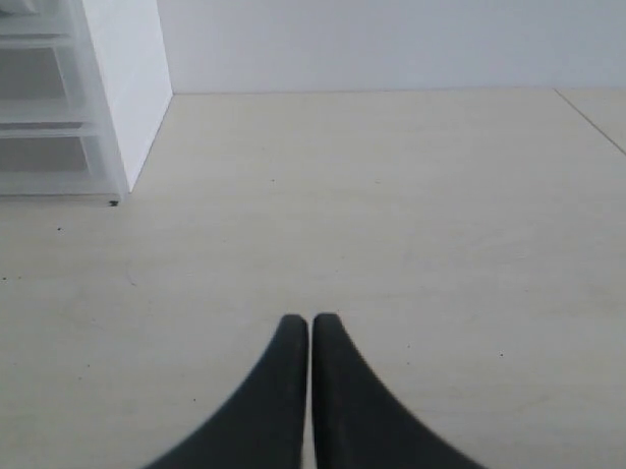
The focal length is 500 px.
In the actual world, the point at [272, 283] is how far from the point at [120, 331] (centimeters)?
10.9 cm

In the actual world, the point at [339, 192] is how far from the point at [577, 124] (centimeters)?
31.9 cm

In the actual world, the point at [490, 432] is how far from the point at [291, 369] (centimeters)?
23.9 cm

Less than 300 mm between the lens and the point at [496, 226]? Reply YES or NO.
NO

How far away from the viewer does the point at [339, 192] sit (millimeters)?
475 mm

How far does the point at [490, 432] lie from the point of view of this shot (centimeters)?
28.7 cm

